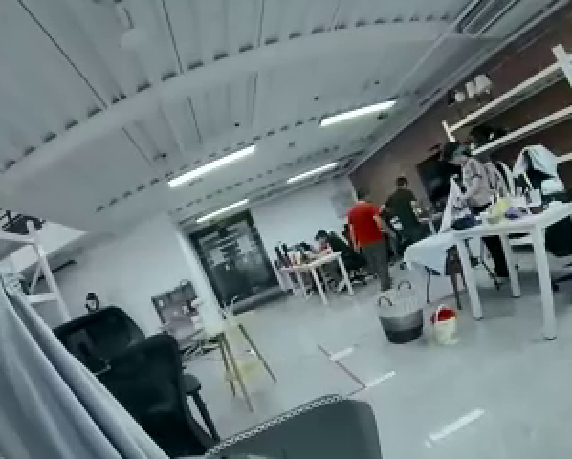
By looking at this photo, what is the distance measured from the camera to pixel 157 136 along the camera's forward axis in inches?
130.11

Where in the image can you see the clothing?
(27,379)

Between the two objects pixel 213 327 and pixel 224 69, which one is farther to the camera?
pixel 224 69

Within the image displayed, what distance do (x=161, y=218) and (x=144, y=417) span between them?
4.479m

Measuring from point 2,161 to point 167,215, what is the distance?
2963 mm

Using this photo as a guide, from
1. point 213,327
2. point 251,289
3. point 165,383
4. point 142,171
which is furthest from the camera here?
point 251,289

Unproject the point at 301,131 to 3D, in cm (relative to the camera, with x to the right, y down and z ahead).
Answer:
(28.6, -171.1, 520.2)

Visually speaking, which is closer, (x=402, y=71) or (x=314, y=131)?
(x=402, y=71)

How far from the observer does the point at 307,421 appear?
42.5 centimetres

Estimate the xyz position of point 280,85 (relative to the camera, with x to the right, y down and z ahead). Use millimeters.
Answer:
(-27, -1768, 3579)

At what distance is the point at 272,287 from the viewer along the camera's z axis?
5.321 metres

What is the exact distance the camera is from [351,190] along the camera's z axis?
6150 millimetres

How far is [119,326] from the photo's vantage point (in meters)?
0.793

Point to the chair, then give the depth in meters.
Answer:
[314, 437], 0.431 meters

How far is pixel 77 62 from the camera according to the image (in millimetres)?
1759

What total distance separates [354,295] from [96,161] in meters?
4.258

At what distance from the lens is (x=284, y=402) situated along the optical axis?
2009 millimetres

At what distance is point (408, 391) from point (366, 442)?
1450 mm

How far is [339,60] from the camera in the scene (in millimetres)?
3515
